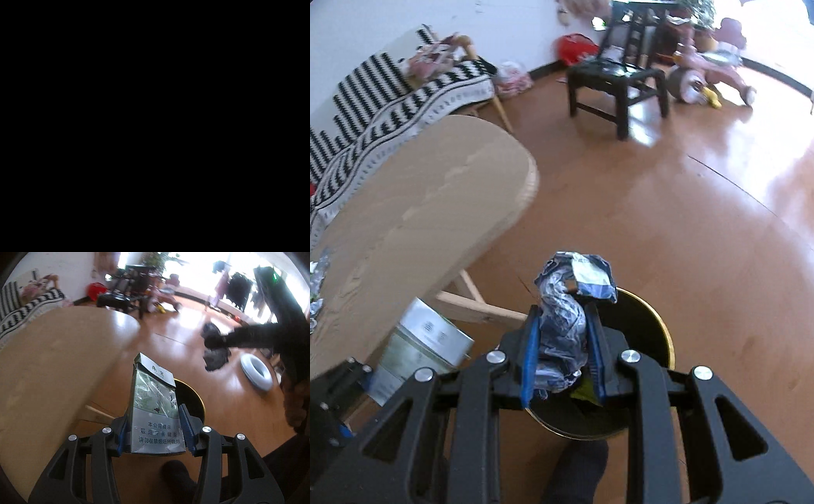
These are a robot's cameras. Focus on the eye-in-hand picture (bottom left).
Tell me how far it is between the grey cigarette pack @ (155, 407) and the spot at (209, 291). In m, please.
3.121
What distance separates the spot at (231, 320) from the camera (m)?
2.131
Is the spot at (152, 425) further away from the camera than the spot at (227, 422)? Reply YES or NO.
NO.
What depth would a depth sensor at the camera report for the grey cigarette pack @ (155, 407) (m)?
0.108
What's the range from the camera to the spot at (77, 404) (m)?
0.119
